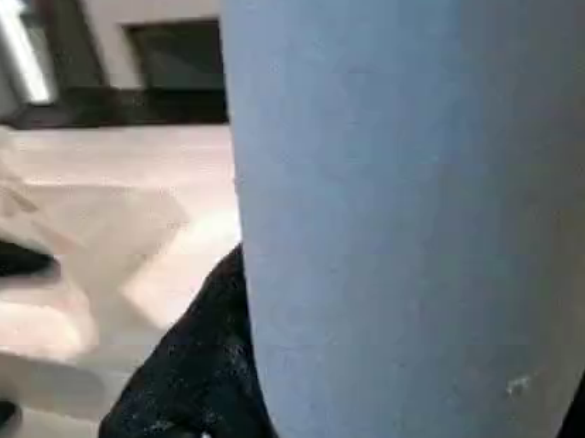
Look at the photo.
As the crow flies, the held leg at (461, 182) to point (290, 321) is three centimetres.
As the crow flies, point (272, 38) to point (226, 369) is four centimetres.
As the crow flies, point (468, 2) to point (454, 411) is four centimetres.
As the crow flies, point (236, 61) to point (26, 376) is twenty-six centimetres.
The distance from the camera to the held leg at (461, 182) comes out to five centimetres.
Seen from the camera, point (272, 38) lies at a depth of five centimetres.
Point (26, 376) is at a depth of twenty-seven centimetres.
